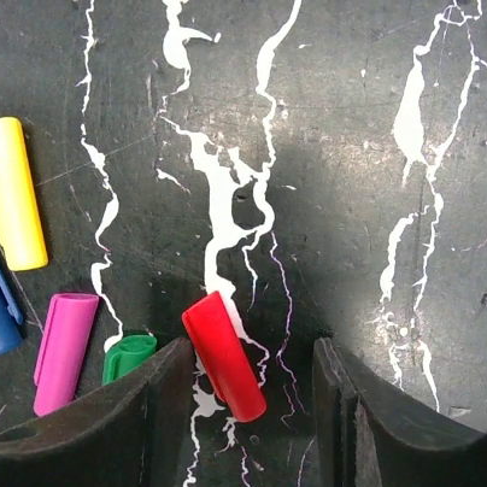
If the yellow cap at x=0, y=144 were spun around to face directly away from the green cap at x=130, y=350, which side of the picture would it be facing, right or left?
left
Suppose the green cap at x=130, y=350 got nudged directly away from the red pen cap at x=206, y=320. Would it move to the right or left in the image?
left
